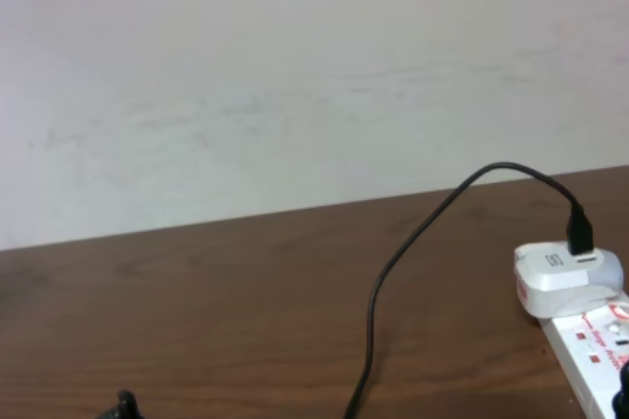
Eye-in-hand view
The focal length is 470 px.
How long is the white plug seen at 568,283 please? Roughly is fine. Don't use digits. Seven centimetres.
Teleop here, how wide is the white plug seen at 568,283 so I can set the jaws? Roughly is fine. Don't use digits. Four centimetres.
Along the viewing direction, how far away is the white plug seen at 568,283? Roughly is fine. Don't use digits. Thirty-two centimetres.
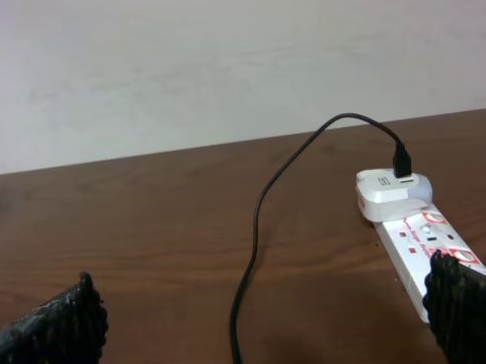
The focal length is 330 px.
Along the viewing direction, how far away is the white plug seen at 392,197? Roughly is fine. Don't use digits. Thirty-two centimetres.
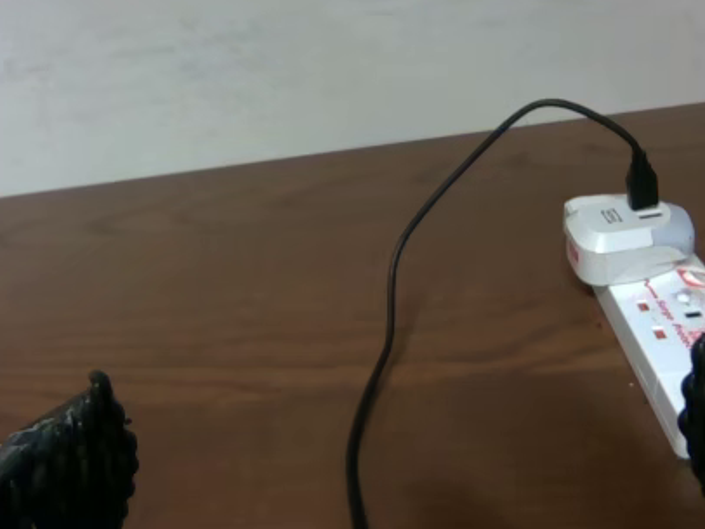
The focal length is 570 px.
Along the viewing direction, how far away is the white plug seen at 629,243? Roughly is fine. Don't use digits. Thirty-two centimetres.
